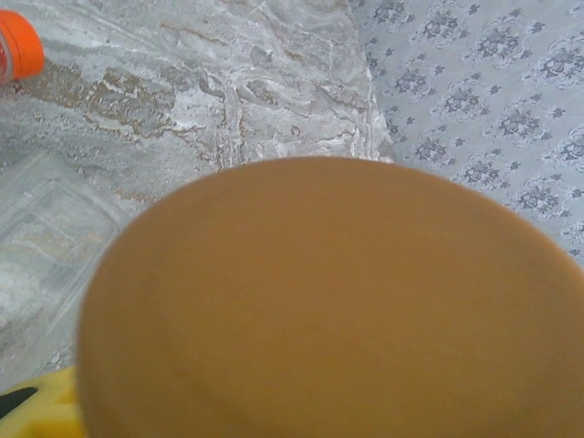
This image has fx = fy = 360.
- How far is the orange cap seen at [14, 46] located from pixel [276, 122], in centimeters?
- About 21.6 centimeters apart.
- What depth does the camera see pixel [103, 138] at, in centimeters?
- Close to 21.8 centimeters.
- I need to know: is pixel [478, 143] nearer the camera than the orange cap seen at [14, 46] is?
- Nope.
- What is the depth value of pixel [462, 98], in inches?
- Roughly 21.2 inches.
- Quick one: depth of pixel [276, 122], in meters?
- I'd estimate 0.348 meters.
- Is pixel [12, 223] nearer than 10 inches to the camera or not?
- Yep.
